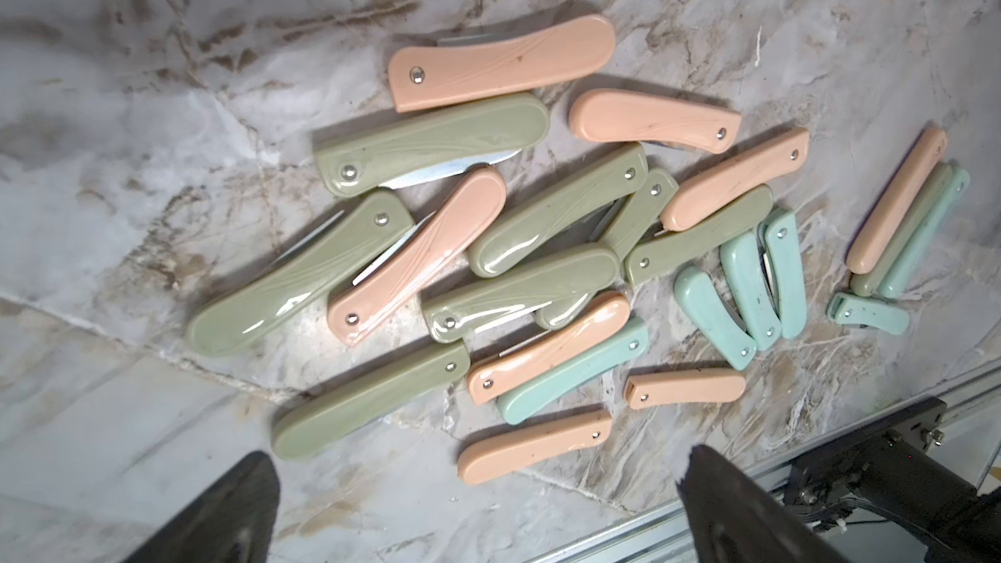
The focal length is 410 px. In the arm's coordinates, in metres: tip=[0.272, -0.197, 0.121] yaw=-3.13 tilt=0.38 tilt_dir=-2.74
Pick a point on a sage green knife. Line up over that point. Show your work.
Sage green knife: pixel (530, 224)
Going straight down, the gripper lands at: (403, 285)
Offset right in the picture ≈ 0.059 m
Offset up in the picture ≈ 0.020 m
Picture right, in the arm's axes = (cos(yaw), sin(yaw)) = (cos(-3.13), sin(-3.13)) = (-1.000, -0.012)
Picture up, in the arm's axes = (-sin(yaw), cos(yaw)) = (0.012, -1.000)
Move = offset right × picture right + offset up × picture up = 0.059 × (-1.000, -0.012) + 0.020 × (0.012, -1.000) = (-0.059, -0.021) m
New position = tip + move = (0.272, -0.197) + (-0.059, -0.021) = (0.213, -0.218) m
Distance to move = √((-0.059)² + (-0.021)²) = 0.063 m
Lined up before the move (within 0.02 m)? 0.063 ≥ 0.02, so no
